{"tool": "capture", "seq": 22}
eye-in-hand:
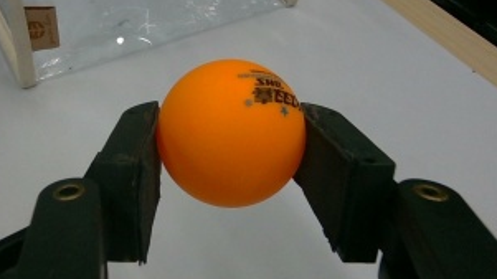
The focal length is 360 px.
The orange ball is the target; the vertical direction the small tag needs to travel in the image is down.
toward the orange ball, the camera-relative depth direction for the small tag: closer
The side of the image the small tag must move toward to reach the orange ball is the right.
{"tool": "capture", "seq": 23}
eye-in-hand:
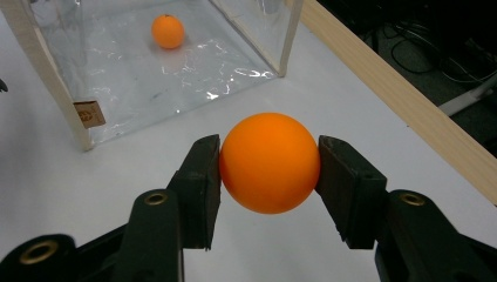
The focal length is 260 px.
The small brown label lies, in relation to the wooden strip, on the left side of it in the image.
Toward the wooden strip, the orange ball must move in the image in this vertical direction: up.
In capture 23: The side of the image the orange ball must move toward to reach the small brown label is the left.
